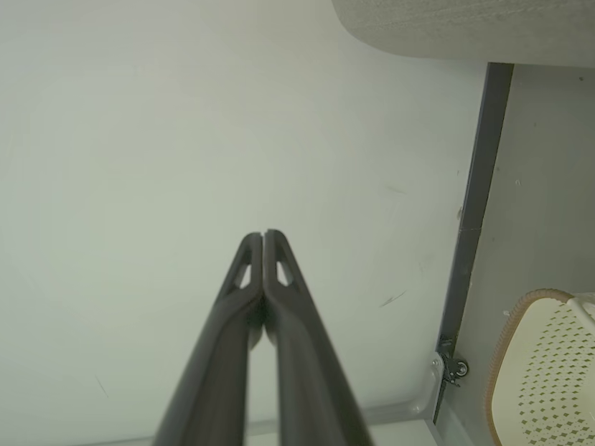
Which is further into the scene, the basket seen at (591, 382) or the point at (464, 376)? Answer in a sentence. Of the pair the basket seen at (591, 382) and the point at (464, 376), the one farther out is the point at (464, 376).
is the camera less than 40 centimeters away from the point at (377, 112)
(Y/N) N
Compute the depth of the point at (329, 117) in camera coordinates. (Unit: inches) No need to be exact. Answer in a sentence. The estimated depth of the point at (329, 117) from the camera is 22 inches.
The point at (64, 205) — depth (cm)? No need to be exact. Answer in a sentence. The distance from the camera to the point at (64, 205) is 52 centimeters.
